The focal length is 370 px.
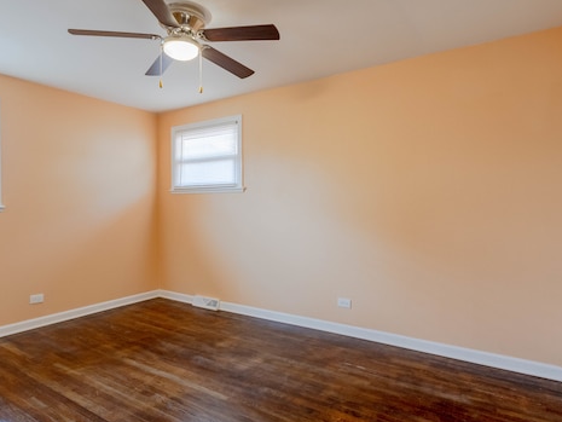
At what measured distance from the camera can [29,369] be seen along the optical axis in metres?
2.79

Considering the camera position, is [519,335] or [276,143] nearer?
[519,335]

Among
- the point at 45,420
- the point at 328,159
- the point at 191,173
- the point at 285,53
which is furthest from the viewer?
the point at 191,173

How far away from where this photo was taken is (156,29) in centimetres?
266

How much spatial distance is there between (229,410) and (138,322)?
213 cm

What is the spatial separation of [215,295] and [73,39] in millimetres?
3146

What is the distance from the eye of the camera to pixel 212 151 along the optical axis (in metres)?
4.64

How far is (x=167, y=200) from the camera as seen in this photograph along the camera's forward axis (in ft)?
16.6

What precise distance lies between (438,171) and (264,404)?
232cm

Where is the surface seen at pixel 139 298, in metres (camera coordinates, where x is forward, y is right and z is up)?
(4.89, -1.94, -1.19)

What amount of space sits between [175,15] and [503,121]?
2.56m

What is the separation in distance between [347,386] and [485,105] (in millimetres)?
2424

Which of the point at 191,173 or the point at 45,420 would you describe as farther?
the point at 191,173

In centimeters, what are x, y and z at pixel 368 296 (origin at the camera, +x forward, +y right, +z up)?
(357, 83, -83)

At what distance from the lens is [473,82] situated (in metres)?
3.06

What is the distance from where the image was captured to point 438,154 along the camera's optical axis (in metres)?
3.22

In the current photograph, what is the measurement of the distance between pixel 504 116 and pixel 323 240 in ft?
6.16

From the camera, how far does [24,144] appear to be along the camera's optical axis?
3663 mm

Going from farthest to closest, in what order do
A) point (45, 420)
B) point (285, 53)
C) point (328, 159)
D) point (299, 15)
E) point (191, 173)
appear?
point (191, 173)
point (328, 159)
point (285, 53)
point (299, 15)
point (45, 420)

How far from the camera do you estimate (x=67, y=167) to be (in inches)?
160

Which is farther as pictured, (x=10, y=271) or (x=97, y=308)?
(x=97, y=308)

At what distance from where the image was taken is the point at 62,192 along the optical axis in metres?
4.02

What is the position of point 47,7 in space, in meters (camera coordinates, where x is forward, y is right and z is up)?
(2.32, -1.55, 1.34)
